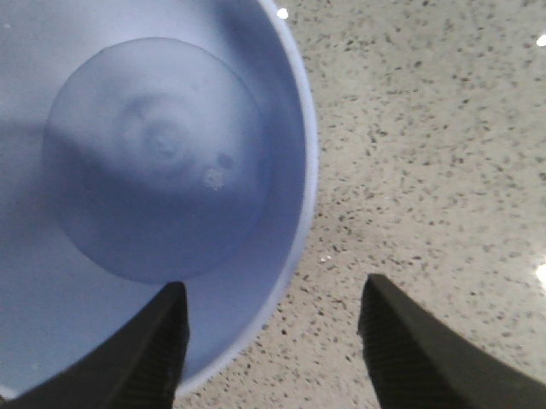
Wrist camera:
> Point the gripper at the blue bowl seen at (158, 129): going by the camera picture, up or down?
up
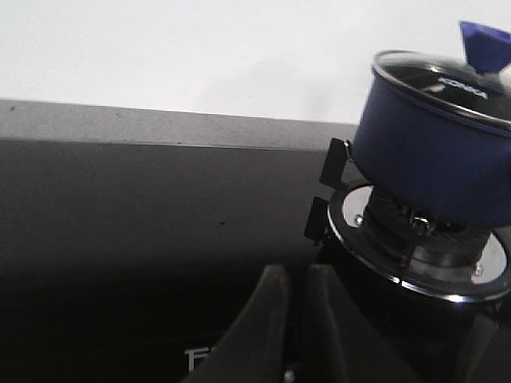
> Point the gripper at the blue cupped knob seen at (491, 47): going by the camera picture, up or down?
up
